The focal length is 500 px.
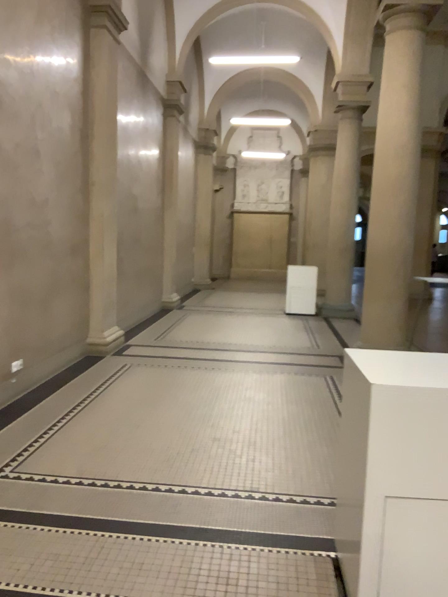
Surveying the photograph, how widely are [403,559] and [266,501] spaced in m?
1.09

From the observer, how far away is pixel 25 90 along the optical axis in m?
4.38

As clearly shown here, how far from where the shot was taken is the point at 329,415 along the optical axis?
4.27 metres

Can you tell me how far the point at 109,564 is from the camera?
2.26 metres

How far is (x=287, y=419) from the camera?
4.15 meters

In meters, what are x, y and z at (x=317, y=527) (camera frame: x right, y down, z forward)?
(0.48, 1.19, 2.59)

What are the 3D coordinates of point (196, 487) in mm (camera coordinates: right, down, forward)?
(-173, 1139, 2980)

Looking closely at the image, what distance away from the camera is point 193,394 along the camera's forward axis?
4754mm

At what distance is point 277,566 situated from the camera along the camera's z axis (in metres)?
2.29

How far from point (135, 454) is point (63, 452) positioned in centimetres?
50

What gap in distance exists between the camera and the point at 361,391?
76.5 inches

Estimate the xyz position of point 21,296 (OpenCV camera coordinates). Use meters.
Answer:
(-1.86, -0.01, 4.55)

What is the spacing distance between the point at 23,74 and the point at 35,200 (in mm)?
1082

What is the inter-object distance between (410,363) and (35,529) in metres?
1.99

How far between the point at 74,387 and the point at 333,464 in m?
2.73

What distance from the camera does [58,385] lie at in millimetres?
4832

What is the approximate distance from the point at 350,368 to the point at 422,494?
1.80ft

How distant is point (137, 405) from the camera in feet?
14.3
